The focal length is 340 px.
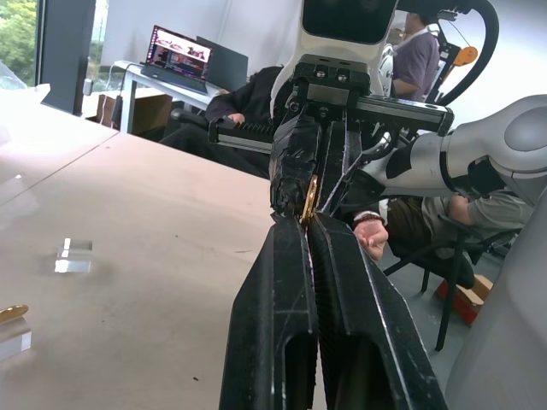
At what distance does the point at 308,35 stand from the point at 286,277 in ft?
0.462

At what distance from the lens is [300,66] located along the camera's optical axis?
0.166 metres

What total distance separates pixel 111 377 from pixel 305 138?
0.213 metres

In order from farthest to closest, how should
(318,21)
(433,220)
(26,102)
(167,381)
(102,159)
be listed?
(433,220), (102,159), (26,102), (167,381), (318,21)

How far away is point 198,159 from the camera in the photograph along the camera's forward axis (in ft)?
2.238

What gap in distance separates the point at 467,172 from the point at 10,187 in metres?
0.487

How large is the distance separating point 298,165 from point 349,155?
0.029 metres

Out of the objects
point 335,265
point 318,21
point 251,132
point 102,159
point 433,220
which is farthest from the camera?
point 433,220

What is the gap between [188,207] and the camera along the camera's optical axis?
1.594 feet

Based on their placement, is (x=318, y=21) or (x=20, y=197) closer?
(x=318, y=21)

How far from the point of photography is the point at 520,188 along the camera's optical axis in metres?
0.273

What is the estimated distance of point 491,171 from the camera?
292 mm

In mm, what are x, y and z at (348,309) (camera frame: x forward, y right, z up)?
(60, 13, -19)

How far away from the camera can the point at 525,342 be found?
0.685 ft

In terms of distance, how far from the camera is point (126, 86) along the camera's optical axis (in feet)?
4.593

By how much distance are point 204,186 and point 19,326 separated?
0.364 m

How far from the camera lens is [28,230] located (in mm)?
331

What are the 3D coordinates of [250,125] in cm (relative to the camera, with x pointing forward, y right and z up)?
(20.0, -1.5, 4.8)

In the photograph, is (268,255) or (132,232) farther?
(132,232)

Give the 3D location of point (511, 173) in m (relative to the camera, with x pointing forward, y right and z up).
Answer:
(0.271, 0.191, 0.026)

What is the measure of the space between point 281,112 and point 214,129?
0.040 metres

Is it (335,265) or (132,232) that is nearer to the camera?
(335,265)

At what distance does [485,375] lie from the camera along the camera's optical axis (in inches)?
9.09
